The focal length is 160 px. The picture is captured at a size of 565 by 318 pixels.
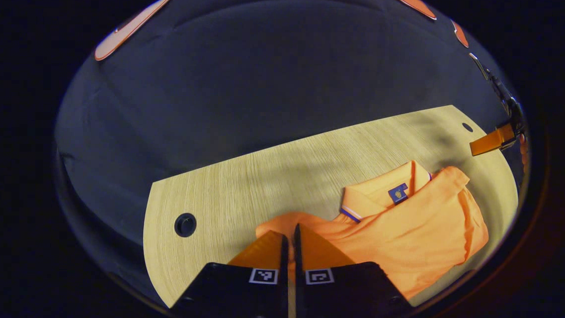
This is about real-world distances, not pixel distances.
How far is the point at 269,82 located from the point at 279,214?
220 millimetres

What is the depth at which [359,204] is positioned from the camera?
0.665 feet

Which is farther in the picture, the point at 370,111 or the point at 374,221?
the point at 370,111

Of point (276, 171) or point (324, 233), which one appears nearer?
point (324, 233)

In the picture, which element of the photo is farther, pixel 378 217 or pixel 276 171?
pixel 276 171

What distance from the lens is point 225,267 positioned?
6.4 centimetres

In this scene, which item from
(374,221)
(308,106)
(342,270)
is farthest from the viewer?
(308,106)

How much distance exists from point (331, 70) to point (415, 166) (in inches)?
9.50

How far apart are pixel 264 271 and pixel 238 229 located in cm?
17.2

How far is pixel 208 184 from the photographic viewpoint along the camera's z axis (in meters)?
0.292

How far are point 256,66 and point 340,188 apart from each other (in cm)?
24.2

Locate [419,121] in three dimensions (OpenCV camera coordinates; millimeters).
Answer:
(377, -118, 305)

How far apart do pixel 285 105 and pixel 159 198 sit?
362 millimetres

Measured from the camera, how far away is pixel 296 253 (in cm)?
9.3

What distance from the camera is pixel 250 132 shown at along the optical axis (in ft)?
0.889

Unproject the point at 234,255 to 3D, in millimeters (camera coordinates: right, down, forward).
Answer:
(-72, 158, 184)

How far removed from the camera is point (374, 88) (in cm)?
23.4

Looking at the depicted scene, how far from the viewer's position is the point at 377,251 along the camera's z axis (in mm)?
144

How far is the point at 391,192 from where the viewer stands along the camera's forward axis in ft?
0.676

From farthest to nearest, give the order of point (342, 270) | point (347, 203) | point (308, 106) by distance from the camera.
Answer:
point (308, 106) > point (347, 203) > point (342, 270)

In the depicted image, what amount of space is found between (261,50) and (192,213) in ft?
1.060

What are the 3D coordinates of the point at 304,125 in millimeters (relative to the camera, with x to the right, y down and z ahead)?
(41, -70, 288)

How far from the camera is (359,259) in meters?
0.144
